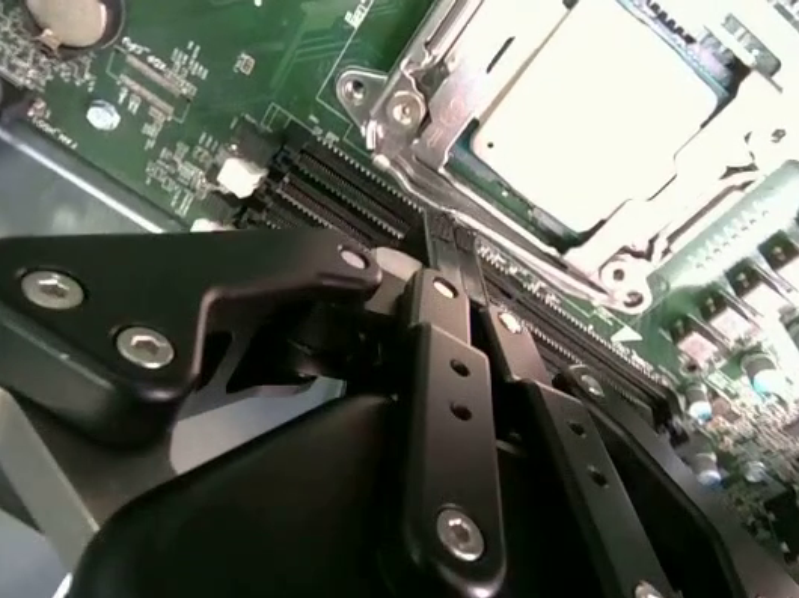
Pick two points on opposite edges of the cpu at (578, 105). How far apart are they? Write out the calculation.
Actual size ~ 4.3 cm
Edges: (529, 64), (666, 180)
Size in the image = sqrt((666 - 529)**2 + (180 - 64)**2) = 180 px
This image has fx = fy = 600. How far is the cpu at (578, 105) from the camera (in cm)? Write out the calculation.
Distance = focal length * actual size / size in the image = 600 * 4.3 / 180 = 14.3 cm
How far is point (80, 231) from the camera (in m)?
0.161
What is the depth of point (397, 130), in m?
0.147
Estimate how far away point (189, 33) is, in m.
0.145
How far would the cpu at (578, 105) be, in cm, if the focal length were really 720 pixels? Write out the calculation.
Distance = focal length * actual size / size in the image = 720 * 4.3 / 180 = 17.2 cm
